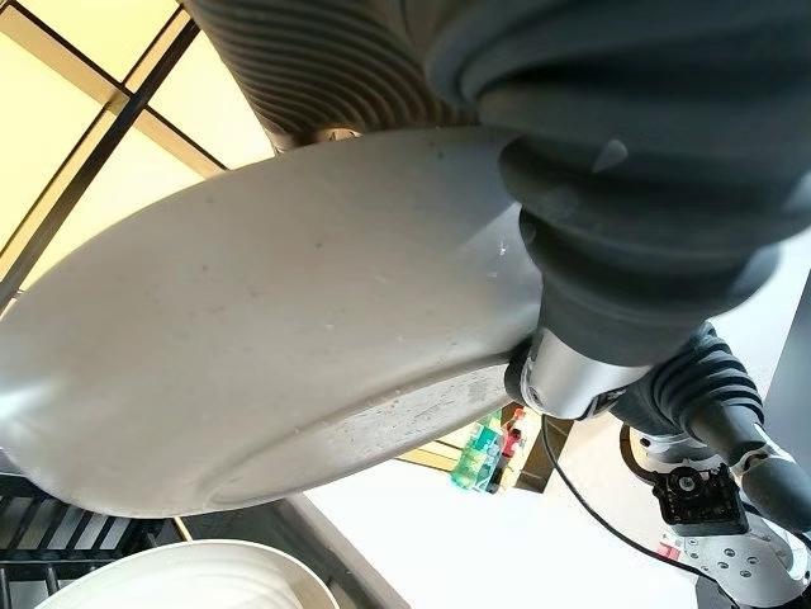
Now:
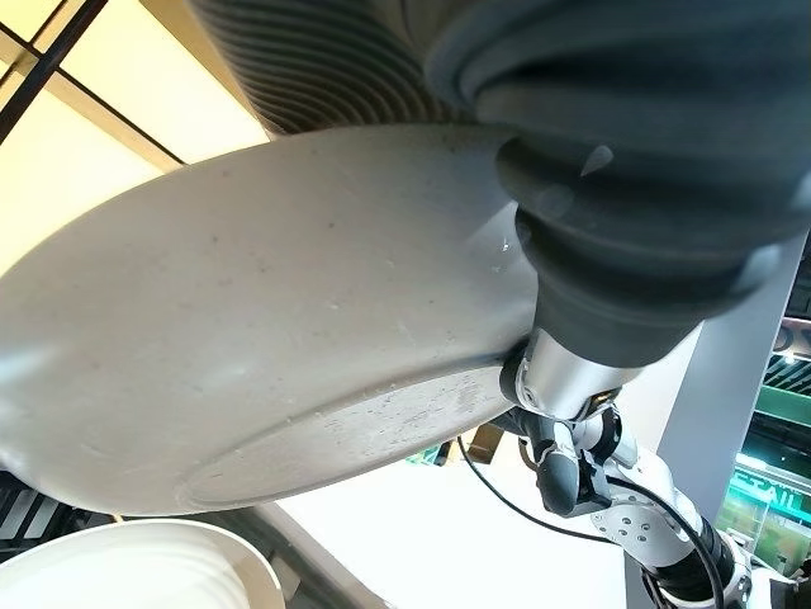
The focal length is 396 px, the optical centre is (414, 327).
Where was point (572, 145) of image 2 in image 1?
on the gripper
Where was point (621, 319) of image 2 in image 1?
on the gripper
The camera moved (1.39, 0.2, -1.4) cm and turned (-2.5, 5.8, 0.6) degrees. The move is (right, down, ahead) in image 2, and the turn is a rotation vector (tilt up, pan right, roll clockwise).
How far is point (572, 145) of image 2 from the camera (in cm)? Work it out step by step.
Match in image 1: it moves with the camera, so can't triangulate
Depth ≈ 5.6 cm
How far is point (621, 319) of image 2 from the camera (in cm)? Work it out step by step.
Match in image 1: it moves with the camera, so can't triangulate
Depth ≈ 7.5 cm
